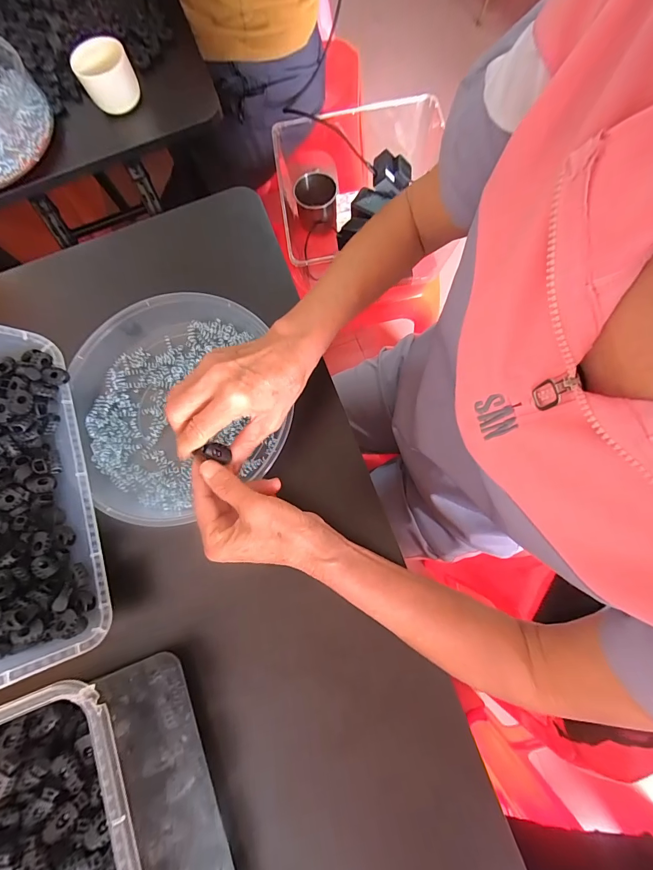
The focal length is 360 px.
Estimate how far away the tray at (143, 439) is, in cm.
36.9
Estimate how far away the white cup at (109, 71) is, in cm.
46.6
